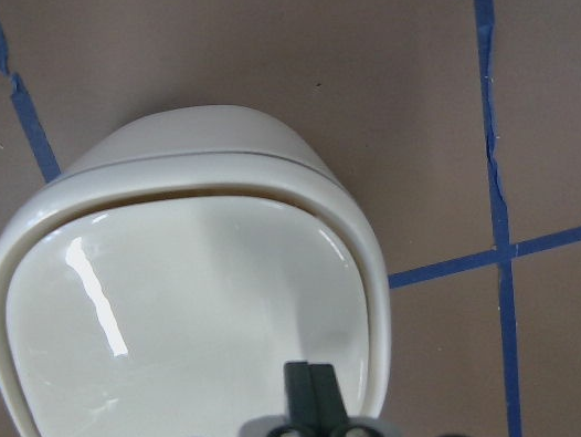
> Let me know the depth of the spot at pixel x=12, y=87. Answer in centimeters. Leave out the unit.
25.2
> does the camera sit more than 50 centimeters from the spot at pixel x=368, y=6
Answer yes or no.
No
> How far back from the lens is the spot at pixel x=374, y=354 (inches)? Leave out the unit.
6.8
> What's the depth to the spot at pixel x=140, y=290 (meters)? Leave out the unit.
0.155
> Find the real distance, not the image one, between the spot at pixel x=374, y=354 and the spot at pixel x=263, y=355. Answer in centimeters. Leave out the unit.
3.8
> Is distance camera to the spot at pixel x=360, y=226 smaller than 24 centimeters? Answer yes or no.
Yes
